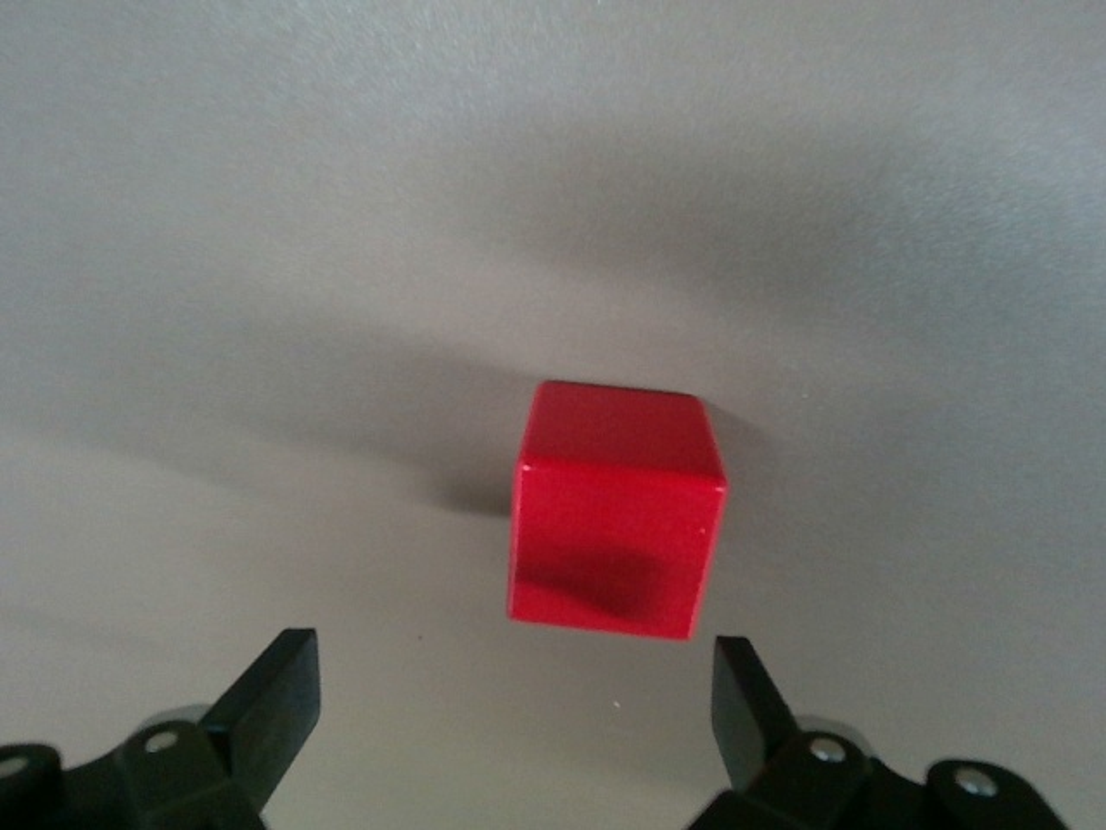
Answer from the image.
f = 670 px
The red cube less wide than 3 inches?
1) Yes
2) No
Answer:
1
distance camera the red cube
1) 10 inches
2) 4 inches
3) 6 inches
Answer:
3
